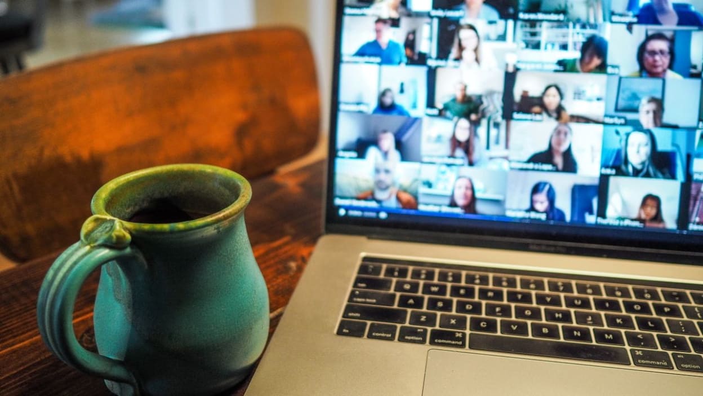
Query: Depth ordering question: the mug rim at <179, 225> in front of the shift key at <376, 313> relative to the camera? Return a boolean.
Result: true
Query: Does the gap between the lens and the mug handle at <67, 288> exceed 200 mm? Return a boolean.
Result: true
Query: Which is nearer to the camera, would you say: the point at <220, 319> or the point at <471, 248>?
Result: the point at <220, 319>
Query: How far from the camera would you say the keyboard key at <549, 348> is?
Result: roughly 495 mm
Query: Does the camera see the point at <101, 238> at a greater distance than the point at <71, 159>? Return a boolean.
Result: false
